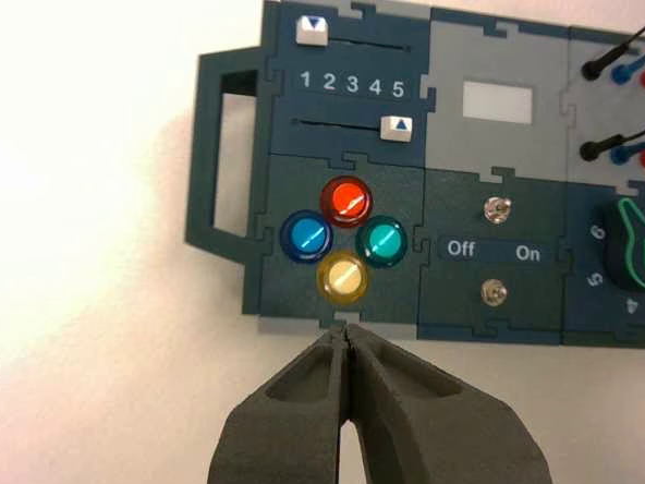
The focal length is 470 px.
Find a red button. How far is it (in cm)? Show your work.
Position in the image: (344, 195)
Opposite edges: (321, 201), (370, 201)
Apparent span = 370 − 321 = 49 px
True span ≈ 3.0 cm
Distance = focal length × true span ÷ apparent span = 470 × 3.0 ÷ 49 = 28.8 cm
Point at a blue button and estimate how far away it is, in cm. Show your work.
Position in the image: (306, 229)
Opposite edges: (306, 210), (306, 262)
Apparent span = 262 − 210 = 52 px
True span ≈ 3.1 cm
Distance = focal length × true span ÷ apparent span = 470 × 3.1 ÷ 52 = 28.0 cm
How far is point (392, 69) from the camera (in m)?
0.302
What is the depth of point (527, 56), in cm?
31.5
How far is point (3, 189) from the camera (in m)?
0.348
